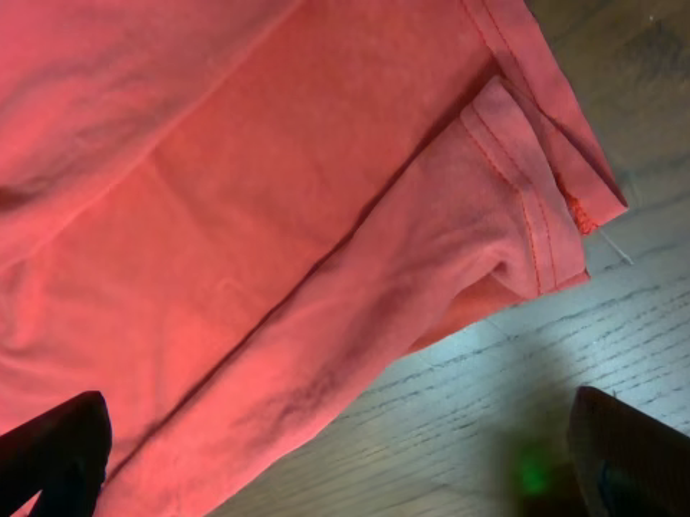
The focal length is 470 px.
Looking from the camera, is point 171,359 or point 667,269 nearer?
point 667,269

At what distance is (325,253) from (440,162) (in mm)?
69

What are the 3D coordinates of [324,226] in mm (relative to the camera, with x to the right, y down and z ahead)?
(-10, -15, 215)

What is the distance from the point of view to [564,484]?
0.245 m

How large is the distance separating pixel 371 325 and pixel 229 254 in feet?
0.261

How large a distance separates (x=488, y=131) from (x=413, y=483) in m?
0.202

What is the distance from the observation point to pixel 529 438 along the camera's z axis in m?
0.239

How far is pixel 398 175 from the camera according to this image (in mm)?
203

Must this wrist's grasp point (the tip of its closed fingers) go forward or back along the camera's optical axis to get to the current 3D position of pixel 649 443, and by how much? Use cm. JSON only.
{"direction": "back", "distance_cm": 2.2}

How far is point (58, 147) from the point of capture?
0.235 m

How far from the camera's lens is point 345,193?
209 millimetres

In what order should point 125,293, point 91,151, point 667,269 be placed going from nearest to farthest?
point 667,269
point 91,151
point 125,293

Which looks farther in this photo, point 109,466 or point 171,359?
point 109,466

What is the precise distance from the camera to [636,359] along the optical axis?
0.210 metres

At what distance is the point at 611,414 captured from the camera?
0.271 ft

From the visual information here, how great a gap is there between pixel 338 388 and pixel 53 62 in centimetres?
21.0

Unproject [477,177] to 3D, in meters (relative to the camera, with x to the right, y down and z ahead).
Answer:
(0.051, -0.031, 0.179)

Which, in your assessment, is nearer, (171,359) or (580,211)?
(580,211)

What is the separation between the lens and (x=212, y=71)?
201 mm

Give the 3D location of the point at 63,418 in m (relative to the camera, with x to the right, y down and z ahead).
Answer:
(-0.049, 0.028, 0.079)

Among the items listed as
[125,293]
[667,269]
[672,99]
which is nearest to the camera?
[672,99]

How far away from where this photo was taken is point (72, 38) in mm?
212

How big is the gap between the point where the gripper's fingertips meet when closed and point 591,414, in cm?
4.9

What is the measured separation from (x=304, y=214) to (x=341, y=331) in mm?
58

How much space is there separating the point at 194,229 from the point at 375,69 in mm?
117

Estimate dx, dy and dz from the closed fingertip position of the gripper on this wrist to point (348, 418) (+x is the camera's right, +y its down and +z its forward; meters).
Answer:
(0.004, 0.056, 0.170)

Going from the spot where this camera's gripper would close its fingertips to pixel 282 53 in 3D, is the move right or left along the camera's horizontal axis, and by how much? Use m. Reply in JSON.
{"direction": "left", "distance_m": 0.024}
